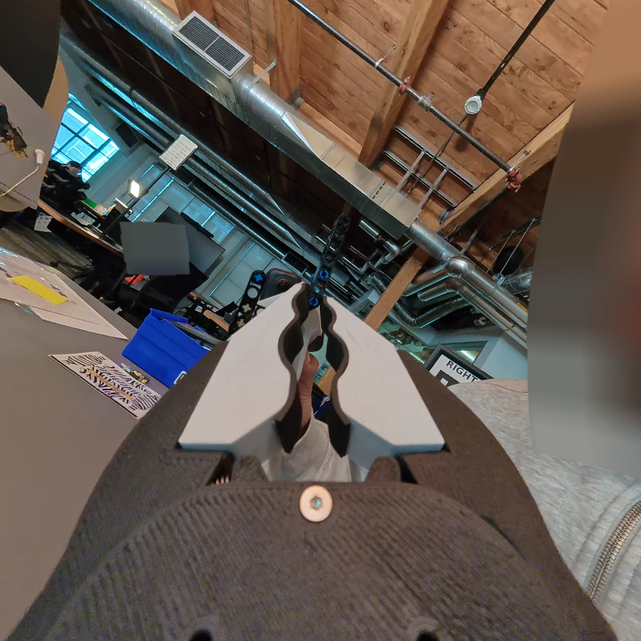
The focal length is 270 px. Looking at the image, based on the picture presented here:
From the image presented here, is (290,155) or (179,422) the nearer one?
(179,422)

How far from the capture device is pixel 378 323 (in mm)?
3147

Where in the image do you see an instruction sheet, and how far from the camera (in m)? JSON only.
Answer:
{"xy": [52, 294], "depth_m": 0.545}

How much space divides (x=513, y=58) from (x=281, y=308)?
2.92 meters

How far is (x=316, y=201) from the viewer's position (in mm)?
4577

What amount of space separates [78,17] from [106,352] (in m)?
7.26

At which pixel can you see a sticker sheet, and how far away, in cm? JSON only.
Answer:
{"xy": [107, 381], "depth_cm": 40.3}

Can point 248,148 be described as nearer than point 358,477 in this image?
No

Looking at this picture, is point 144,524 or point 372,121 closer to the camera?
point 144,524

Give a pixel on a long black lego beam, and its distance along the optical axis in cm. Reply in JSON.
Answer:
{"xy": [328, 256], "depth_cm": 14.6}

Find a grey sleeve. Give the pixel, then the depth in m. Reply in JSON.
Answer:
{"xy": [572, 485], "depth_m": 0.222}

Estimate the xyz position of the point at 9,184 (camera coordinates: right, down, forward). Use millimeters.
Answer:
(-379, -165, 327)

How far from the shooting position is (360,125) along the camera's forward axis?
10.285 feet

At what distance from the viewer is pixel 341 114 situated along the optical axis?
3169 millimetres

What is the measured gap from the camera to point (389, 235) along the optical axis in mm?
3325

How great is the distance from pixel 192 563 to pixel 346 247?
5.14 meters

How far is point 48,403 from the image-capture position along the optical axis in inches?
11.35

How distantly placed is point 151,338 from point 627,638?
0.64 m

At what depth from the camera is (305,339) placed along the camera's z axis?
20.8 cm

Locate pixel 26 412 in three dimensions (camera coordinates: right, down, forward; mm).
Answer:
(-284, 89, 260)

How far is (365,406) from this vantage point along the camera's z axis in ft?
0.24
